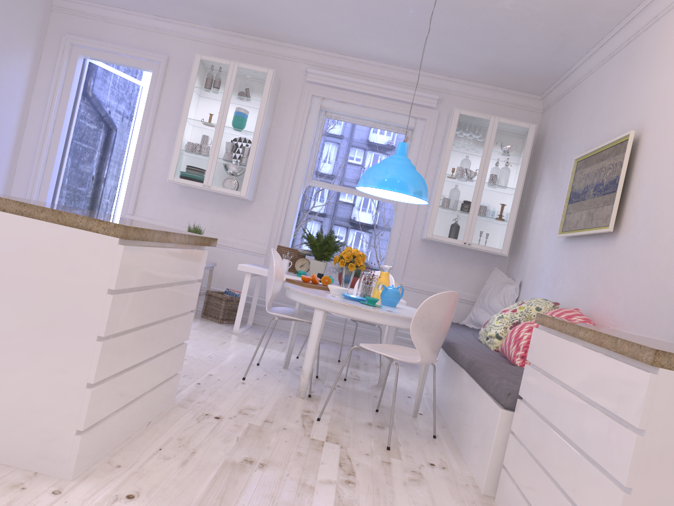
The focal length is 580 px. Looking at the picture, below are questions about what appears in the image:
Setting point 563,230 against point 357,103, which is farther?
point 357,103

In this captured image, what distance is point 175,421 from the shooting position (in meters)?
2.65

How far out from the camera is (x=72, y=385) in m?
1.88

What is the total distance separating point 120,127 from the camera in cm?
710

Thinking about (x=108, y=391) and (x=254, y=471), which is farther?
(x=254, y=471)

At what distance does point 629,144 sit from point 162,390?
9.86 ft

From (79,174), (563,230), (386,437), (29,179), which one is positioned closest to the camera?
(386,437)

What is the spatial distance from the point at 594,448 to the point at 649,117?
2.51 meters

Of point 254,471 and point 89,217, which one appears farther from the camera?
point 254,471

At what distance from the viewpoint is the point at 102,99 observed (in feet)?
22.3

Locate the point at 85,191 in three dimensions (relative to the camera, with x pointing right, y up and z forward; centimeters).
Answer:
(-294, 72, 684)

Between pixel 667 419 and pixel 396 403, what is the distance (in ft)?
8.36

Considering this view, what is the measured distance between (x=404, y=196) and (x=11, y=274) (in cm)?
318

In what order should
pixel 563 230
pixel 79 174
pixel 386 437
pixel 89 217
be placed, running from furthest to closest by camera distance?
pixel 79 174 → pixel 563 230 → pixel 386 437 → pixel 89 217

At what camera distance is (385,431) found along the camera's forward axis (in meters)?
3.23

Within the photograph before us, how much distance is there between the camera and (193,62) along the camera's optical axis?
6212mm

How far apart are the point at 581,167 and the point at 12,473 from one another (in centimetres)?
397

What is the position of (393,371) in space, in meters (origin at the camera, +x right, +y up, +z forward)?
(0.50, -1.04, 5.14)

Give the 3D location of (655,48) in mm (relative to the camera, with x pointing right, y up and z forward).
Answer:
(1982, 1273, 3636)

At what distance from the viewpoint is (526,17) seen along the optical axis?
4360 millimetres

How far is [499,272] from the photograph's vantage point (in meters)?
5.83

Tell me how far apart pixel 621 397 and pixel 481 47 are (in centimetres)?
411

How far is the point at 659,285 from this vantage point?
294cm
